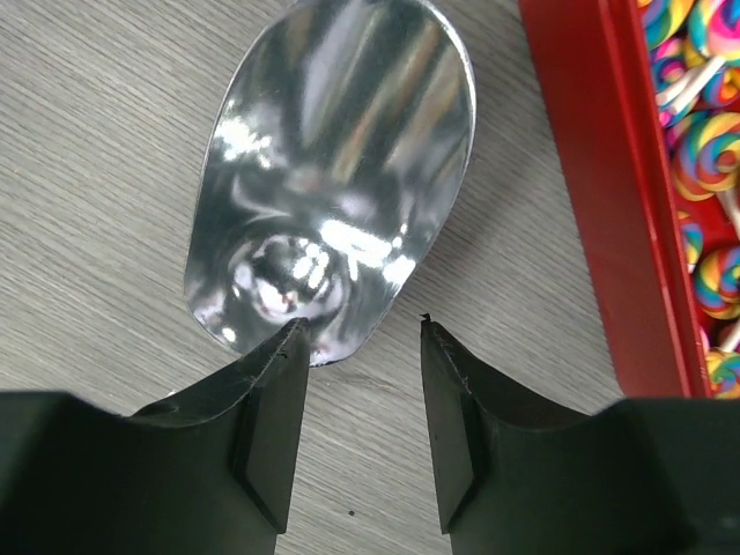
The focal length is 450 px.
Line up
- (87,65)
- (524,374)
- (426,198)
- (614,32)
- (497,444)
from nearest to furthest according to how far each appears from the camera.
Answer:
1. (497,444)
2. (614,32)
3. (426,198)
4. (87,65)
5. (524,374)

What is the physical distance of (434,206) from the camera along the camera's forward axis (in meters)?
0.12

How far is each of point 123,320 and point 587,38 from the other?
0.595ft

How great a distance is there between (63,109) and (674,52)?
0.639 ft

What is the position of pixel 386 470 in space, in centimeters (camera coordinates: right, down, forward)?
(0.7, 8.5, 19.8)

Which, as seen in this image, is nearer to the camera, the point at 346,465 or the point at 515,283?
the point at 515,283

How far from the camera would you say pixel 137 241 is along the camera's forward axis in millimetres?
168

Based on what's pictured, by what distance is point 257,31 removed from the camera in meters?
0.14

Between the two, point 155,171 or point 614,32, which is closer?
point 614,32

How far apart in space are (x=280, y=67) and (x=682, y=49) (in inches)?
4.44

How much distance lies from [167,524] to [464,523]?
0.175 ft

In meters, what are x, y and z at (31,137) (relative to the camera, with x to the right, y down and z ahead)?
(-0.119, -0.049, 0.157)

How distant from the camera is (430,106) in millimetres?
114

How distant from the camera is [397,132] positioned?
11.9cm

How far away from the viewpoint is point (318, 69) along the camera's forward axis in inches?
4.37

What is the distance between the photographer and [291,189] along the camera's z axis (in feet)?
0.41

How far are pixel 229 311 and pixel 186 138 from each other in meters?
0.06

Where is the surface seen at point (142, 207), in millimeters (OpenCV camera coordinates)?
(-83, -25, 164)

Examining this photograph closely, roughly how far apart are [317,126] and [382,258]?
1.60 inches

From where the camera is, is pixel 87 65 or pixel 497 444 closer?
pixel 497 444

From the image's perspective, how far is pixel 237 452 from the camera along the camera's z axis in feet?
0.23

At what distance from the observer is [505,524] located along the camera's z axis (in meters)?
0.06

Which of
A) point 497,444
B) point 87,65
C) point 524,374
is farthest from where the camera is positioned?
point 524,374
